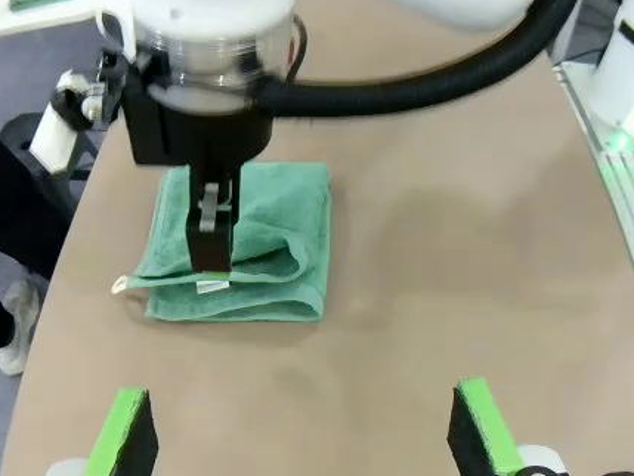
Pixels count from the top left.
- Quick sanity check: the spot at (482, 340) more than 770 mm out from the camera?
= No
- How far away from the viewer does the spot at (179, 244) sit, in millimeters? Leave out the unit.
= 517
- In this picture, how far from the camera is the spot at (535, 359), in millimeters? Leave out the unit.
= 441
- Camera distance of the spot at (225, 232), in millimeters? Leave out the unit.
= 337
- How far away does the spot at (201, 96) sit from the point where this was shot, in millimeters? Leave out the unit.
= 271
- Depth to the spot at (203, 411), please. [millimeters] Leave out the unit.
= 421
